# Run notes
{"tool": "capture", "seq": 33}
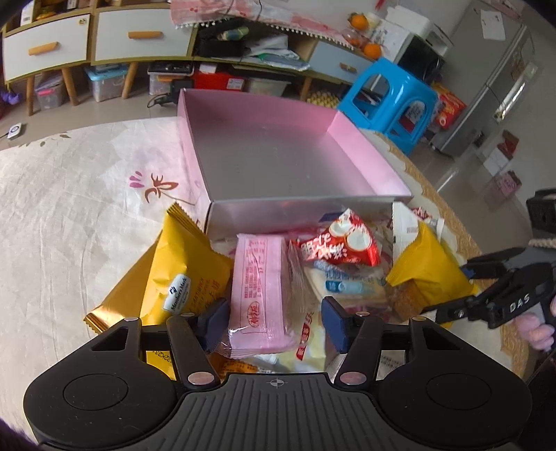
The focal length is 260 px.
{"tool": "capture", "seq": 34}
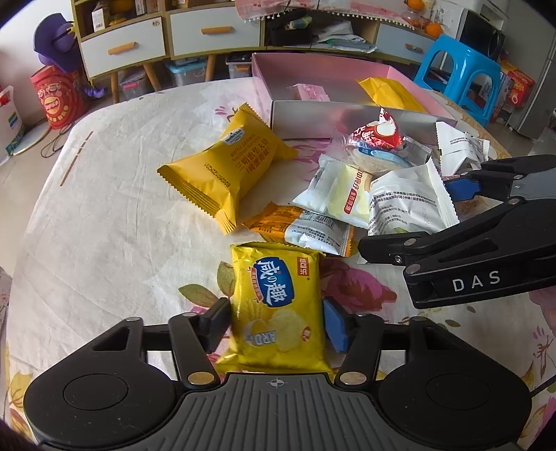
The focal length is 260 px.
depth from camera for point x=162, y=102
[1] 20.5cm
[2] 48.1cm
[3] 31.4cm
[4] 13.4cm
[3]
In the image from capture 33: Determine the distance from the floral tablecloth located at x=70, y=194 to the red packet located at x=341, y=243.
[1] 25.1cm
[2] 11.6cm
[1]
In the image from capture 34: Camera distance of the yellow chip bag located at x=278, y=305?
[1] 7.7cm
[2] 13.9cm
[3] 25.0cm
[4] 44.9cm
[2]
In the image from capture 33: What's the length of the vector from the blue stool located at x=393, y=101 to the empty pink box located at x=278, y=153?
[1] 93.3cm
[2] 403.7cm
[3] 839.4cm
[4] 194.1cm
[1]
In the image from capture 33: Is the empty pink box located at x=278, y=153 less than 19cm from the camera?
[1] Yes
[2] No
[2]
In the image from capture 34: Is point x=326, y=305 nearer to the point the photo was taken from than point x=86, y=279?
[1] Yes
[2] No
[1]
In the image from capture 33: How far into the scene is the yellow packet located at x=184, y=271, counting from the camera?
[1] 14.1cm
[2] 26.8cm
[1]
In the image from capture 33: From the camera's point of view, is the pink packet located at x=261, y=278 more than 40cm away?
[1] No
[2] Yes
[1]
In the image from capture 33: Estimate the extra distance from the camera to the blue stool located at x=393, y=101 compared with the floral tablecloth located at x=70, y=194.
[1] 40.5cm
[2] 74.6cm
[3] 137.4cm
[2]
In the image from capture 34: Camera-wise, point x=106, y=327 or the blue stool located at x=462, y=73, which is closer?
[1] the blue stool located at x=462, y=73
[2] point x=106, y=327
[2]
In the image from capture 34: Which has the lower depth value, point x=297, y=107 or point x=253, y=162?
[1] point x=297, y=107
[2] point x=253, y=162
[2]
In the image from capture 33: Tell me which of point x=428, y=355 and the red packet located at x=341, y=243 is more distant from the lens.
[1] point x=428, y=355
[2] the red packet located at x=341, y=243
[2]
